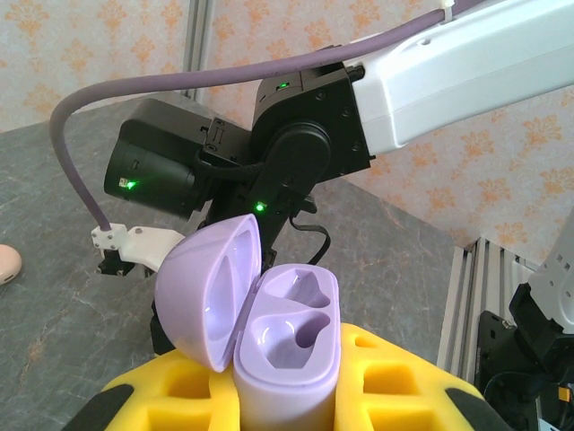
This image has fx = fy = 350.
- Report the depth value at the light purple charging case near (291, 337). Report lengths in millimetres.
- 76 mm, roughly.
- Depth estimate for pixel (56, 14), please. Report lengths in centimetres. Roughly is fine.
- Its depth is about 53 cm.
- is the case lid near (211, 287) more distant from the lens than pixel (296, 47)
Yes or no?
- No.
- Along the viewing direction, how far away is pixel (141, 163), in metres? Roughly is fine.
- About 0.21 m from the camera.
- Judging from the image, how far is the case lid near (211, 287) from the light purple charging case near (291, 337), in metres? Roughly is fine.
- Around 0.02 m.
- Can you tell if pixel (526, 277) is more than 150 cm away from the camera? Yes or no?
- No.
